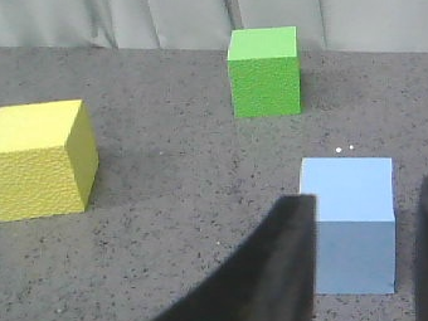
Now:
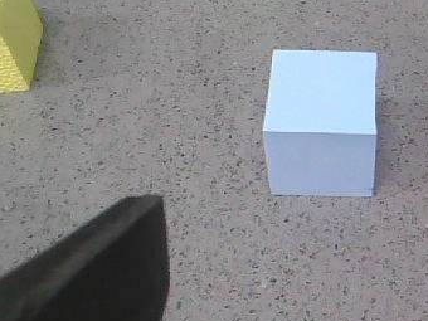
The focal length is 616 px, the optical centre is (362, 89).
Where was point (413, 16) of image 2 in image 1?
[424, 143]
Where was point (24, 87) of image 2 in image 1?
[80, 208]
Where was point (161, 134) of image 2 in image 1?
[200, 244]
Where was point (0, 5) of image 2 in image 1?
[71, 134]
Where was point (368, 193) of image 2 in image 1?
[389, 290]
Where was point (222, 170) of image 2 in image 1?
hidden
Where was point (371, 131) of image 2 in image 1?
[390, 220]
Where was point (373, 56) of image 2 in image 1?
[389, 160]
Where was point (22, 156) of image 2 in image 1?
[74, 266]
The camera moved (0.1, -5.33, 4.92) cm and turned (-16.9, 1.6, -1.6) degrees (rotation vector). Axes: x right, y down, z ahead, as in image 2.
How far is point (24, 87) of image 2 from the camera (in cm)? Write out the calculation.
Same point in image 1: (80, 208)
Lens distortion: small
Without the rotation = (80, 208) rotated by (16.9, -1.6, 1.6) degrees = (61, 17)
Disparity in y = 17 − 87 = -70 px
Pixels from centre = 17 − 89 = -72 px
Depth = (focal length × move down − pixels from centre × move ahead) / disparity = (616 × (-5.33) − (-72) × 4.92) / (-70) = (-3283.28 − (-354.24)) / (-70) = -2929.04 / (-70) = 41.8 cm
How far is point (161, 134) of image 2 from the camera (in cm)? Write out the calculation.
Same point in image 1: (200, 244)
Lens distortion: small
Without the rotation = (200, 244) rotated by (16.9, -1.6, 1.6) degrees = (185, 55)
Disparity in y = 55 − 134 = -79 px
Pixels from centre = 55 − 89 = -34 px
Depth = (focal length × move down − pixels from centre × move ahead) / disparity = (616 × (-5.33) − (-34) × 4.92) / (-79) = (-3283.28 − (-167.28)) / (-79) = -3116 / (-79) = 39.4 cm
